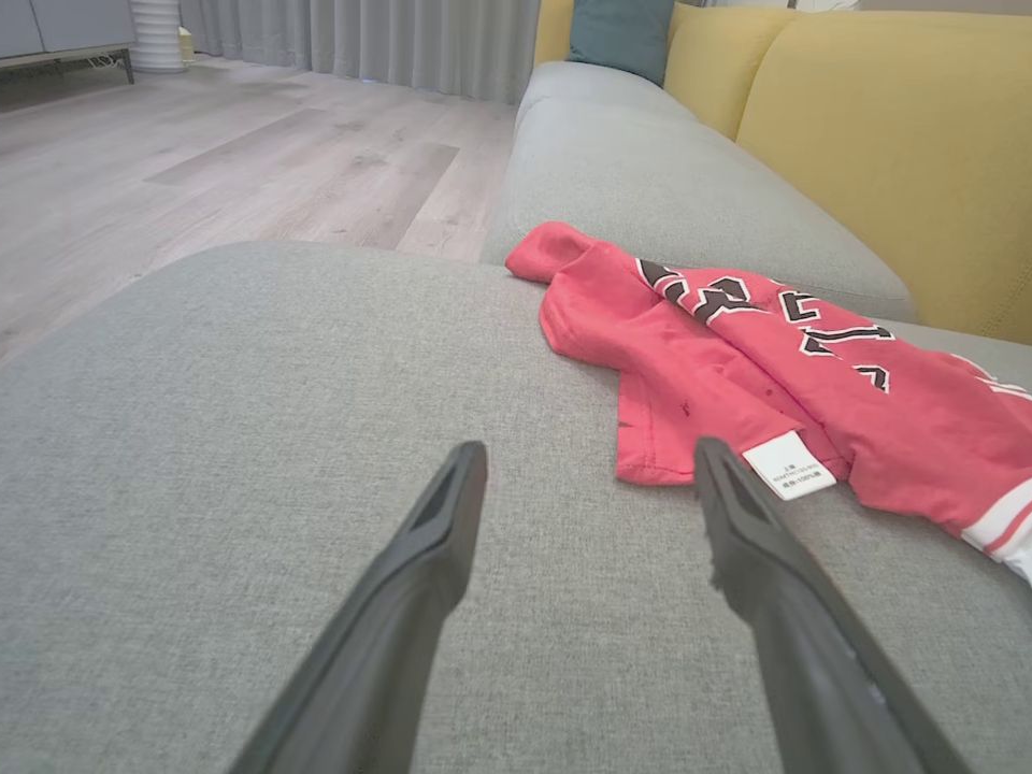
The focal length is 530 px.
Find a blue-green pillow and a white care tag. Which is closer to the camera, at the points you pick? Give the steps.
Blue-green pillow: at (617, 39), depth ≈ 228.9 cm
White care tag: at (780, 458), depth ≈ 22.4 cm
Comparison: 22.4 < 228.9
Closer: white care tag
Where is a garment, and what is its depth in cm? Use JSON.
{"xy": [751, 363], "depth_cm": 27.8}
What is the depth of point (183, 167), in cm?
148.1
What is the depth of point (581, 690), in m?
0.17
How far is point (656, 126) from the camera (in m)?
1.14
